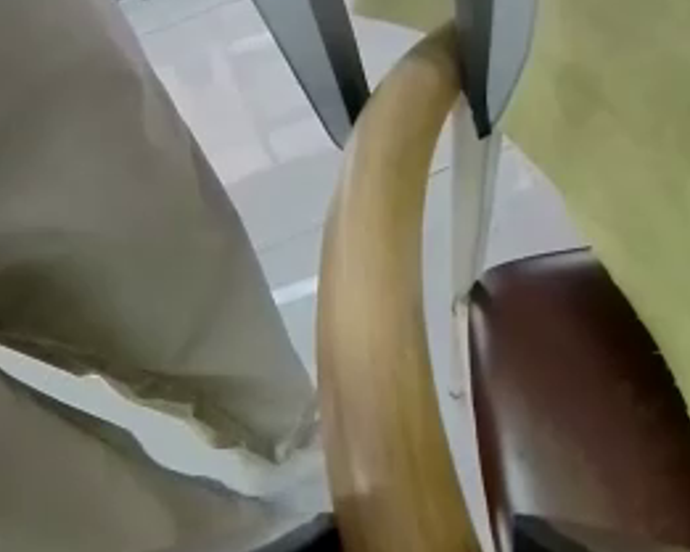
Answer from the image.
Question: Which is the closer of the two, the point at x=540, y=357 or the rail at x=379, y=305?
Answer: the rail at x=379, y=305

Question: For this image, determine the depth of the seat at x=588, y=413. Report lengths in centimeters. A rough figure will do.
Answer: 17 centimeters

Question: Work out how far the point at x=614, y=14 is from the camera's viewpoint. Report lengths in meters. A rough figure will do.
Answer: 0.15 meters

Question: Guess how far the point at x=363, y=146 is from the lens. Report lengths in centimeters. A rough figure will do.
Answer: 12 centimeters

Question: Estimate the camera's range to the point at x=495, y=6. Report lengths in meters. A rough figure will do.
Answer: 0.13 meters

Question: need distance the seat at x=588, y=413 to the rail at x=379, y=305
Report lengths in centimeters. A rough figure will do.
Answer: 15 centimeters

